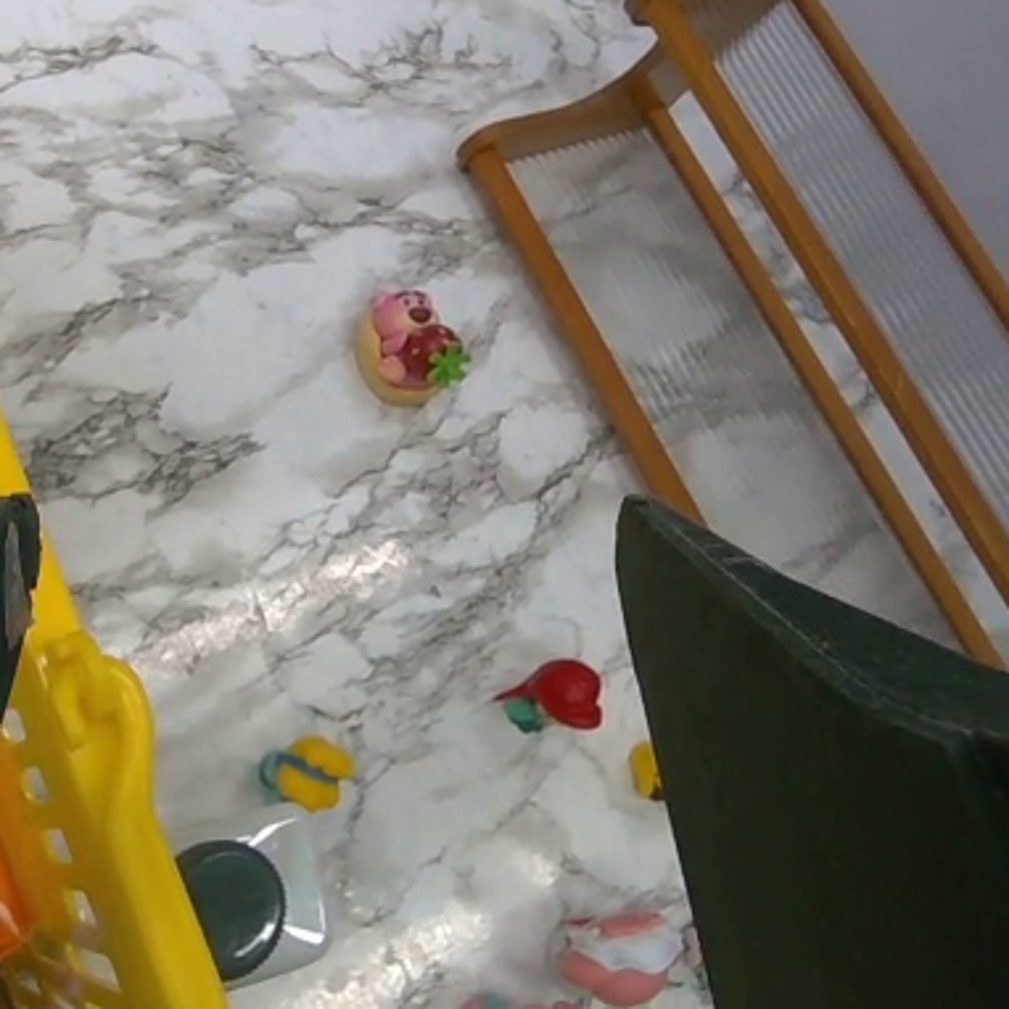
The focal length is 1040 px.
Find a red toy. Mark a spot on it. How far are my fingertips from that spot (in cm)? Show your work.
Where the fingertips would meet: pixel (321, 518), depth: about 14.9 cm
Red toy: pixel (561, 693), depth: about 50.3 cm
Ahead = object depth - fingertip depth = 50.3 - 14.9 = 35.4 cm
Right of the fingertips: about 10.1 cm
Down from the fingertips: about 13.0 cm
Distance = sqrt(ahead^2 + right^2 + down^2) = sqrt(35.4^2 + 10.1^2 + 13.0^2) = 39.0 cm
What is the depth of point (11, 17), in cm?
58.4
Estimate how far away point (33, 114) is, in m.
0.565
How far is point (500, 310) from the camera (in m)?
0.641
